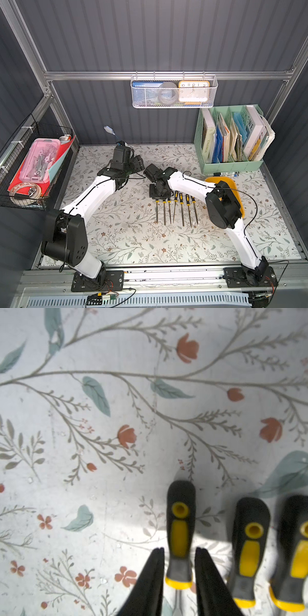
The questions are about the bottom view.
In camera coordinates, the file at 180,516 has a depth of 8.4 cm.
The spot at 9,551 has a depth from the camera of 15.6 cm.
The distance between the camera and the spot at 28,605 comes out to 16.6 cm.
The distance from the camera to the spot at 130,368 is 9.4 cm.
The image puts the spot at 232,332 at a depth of 7.5 cm.
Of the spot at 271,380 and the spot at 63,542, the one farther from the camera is the spot at 63,542.
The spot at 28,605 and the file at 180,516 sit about 16.8 cm from each other.
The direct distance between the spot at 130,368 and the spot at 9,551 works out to 16.2 cm.
